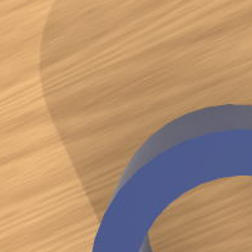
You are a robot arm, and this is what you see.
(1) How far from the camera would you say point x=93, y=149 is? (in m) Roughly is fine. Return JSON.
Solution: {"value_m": 0.23}
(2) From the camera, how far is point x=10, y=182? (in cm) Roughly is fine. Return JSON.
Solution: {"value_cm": 24}
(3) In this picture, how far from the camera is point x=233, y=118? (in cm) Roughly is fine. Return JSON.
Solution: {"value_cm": 19}
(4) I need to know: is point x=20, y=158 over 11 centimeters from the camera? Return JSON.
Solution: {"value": true}
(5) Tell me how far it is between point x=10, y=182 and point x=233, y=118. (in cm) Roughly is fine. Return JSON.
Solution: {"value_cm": 11}
